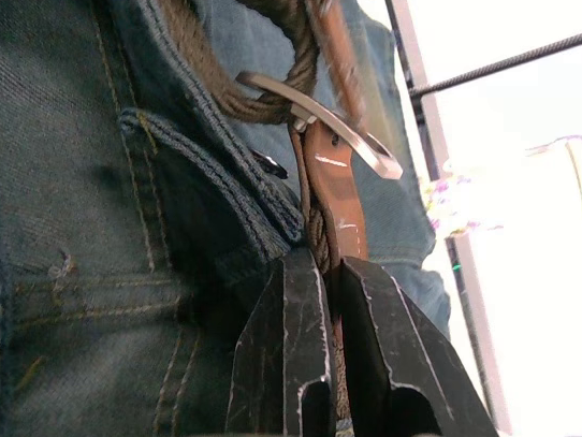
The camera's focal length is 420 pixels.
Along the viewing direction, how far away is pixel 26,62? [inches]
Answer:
Approximately 4.4 inches
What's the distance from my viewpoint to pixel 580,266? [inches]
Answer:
Approximately 26.6 inches
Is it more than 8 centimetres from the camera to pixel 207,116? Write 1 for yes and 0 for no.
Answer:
1
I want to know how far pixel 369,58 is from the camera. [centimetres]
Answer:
Approximately 39.2 centimetres
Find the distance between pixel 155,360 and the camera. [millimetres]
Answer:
Approximately 110 millimetres
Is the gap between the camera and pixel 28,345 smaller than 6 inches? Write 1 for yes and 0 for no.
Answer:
1
